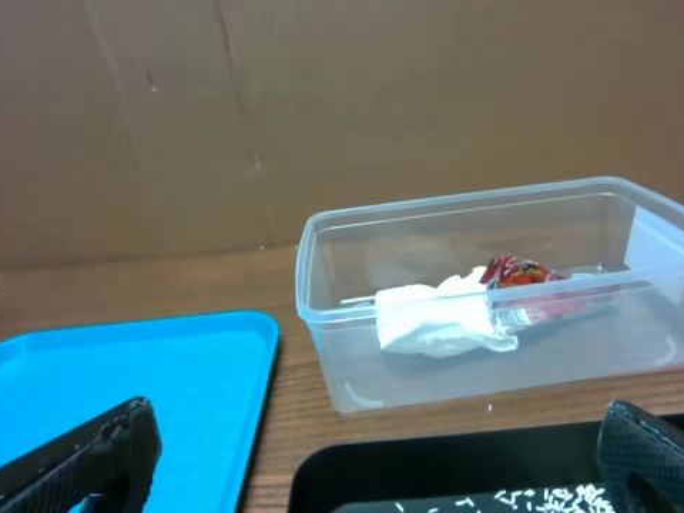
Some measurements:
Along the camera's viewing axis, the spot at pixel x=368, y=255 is 47cm out.
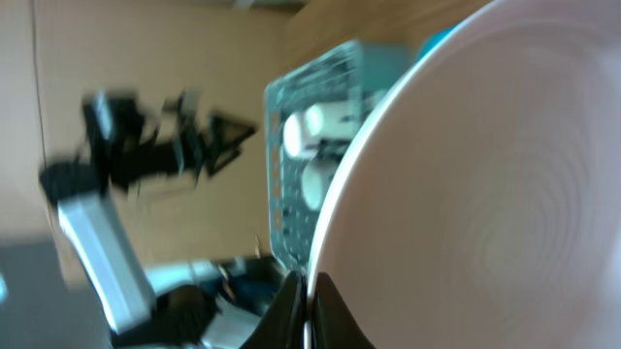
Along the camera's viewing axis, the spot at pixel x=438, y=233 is 12cm out.
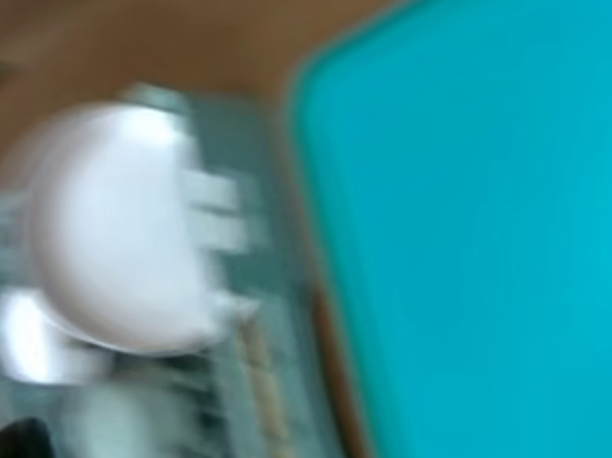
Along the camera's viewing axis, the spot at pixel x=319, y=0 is 53cm out.
